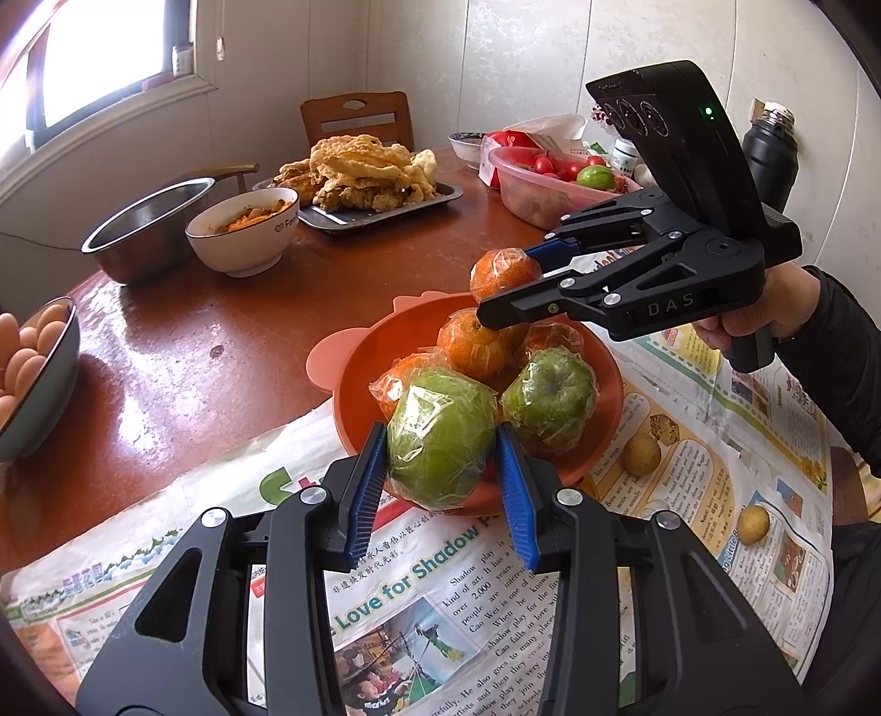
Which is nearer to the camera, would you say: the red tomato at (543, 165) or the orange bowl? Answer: the orange bowl
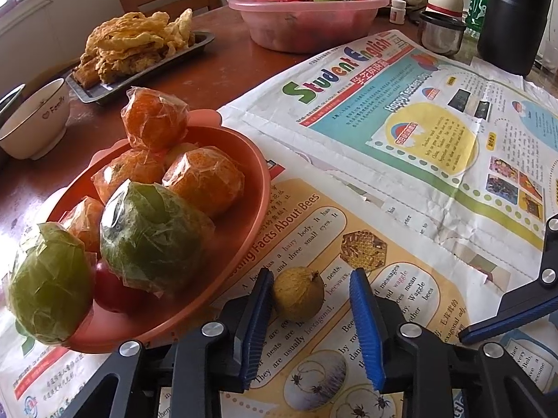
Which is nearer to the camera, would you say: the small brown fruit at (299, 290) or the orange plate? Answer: the small brown fruit
